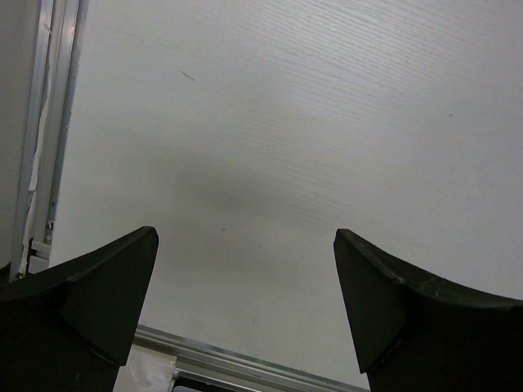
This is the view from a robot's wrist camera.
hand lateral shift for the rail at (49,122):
Left 179 millimeters
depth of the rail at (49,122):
282 millimeters
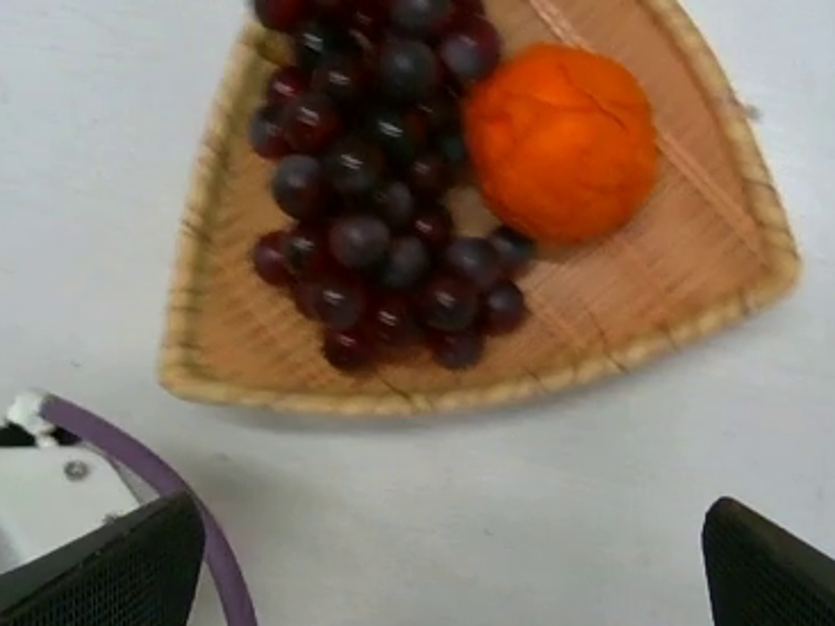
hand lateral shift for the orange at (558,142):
Right 27 millimeters
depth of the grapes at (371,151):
280 millimeters
